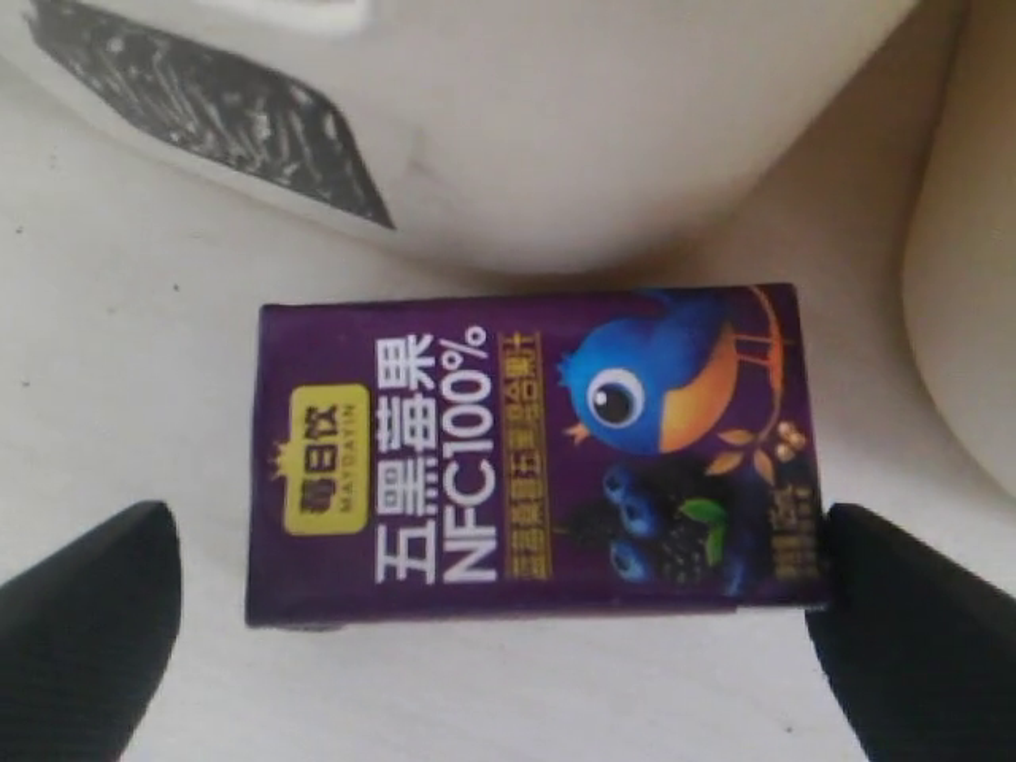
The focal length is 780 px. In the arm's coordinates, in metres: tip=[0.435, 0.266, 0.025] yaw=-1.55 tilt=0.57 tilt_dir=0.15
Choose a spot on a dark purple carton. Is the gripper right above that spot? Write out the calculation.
Dark purple carton: at (523, 459)
Spot straight below the gripper: (502, 554)
Error right in the picture ≈ 0.003 m
Error up in the picture ≈ 0.014 m
Picture right, in the arm's axes = (cos(yaw), sin(yaw)) = (cos(-1.55), sin(-1.55)) = (0.021, -1.000)
Picture up, in the arm's axes = (-sin(yaw), cos(yaw)) = (1.000, 0.021)
Move = error right × picture right + error up × picture up = 0.003 × (0.021, -1.000) + 0.014 × (1.000, 0.021) = (0.014, -0.003) m
New position = tip + move = (0.435, 0.266) + (0.014, -0.003) = (0.449, 0.263) m
Distance to move = √(0.014² + (-0.003)²) = 0.014 m
Lined up (within 0.02 m)? 0.014 < 0.02, so yes
